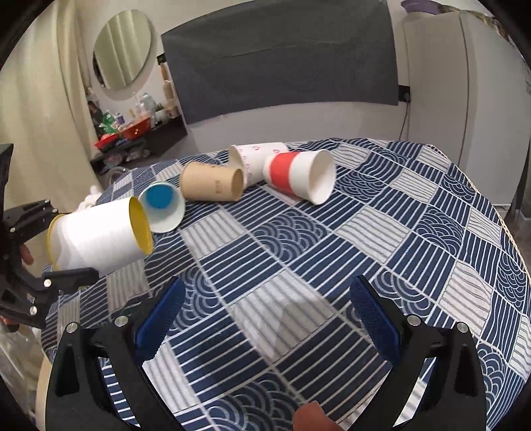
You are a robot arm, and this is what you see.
How much is the width of the brown cup near x=203, y=181? Report lengths in cm. Round it.
=> 6cm
Could you estimate how far the brown cup near x=203, y=181 is from the camera? Report lengths in cm. Round it.
=> 29cm
